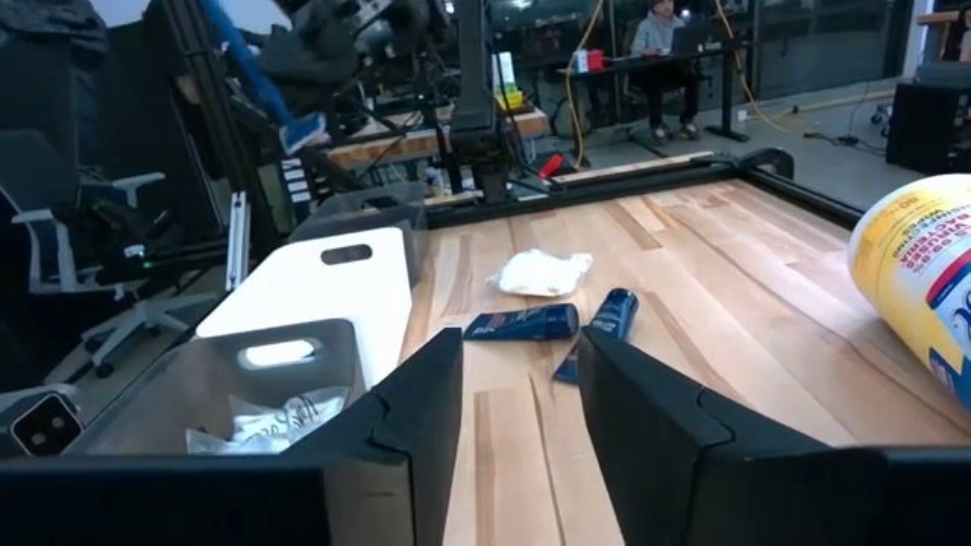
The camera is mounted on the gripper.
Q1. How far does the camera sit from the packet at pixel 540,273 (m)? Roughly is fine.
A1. Maybe 0.51m.

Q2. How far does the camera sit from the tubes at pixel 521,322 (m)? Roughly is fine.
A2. Maybe 0.43m.

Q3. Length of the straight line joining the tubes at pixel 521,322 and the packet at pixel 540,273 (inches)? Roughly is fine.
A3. Estimated: 4in.

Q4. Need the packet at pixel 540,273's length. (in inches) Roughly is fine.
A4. It's about 3in long.

